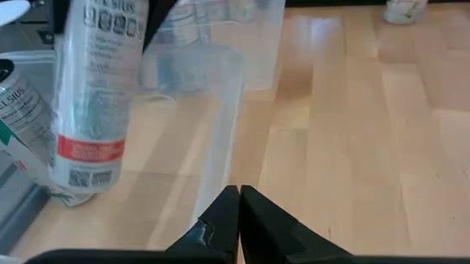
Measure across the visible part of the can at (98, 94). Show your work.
Real span ≈ 4.7 cm
Edges: (55, 88), (130, 99)
Apparent span = √((130 − 55)² + (99 − 88)²) = 76 px
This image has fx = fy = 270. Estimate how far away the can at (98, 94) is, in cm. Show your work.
Depth = focal length × real span / apparent span = 270 × 4.7 / 76 = 16.7 cm
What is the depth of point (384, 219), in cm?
25.3
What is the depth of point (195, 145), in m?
0.350
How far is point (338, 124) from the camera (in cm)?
33.7
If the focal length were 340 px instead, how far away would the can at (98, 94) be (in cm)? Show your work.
Depth = focal length × real span / apparent span = 340 × 4.7 / 76 = 21.0 cm
